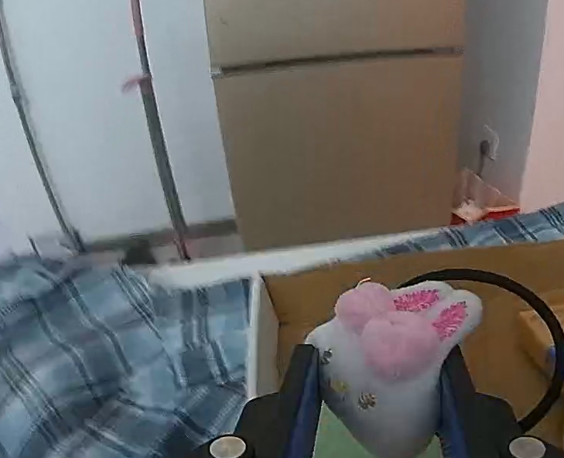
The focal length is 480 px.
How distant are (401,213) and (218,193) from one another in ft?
2.330

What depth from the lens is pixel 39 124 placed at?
1.401 meters

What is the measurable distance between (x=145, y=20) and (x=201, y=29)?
0.173 m

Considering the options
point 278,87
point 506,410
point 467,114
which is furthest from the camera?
point 467,114

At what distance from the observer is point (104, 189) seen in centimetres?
156.1

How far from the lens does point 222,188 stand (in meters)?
1.599

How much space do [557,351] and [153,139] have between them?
1.082m

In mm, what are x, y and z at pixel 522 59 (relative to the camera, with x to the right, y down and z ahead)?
(613, -453, 1075)

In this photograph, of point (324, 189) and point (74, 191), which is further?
point (74, 191)

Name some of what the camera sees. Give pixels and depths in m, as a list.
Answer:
- open cardboard box (261, 333): 0.234 m
- fridge (335, 23): 0.853 m

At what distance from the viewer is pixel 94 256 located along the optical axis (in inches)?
65.02

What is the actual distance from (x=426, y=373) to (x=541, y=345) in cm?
15.5

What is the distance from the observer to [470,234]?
13.62 inches

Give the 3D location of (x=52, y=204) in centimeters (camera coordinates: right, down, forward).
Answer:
(-82.4, -8.6, 155.7)

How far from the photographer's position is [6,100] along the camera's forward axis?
133.4 centimetres

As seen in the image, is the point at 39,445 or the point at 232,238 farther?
the point at 232,238

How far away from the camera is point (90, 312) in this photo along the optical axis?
0.299 meters

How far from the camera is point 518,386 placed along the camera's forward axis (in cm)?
22.2
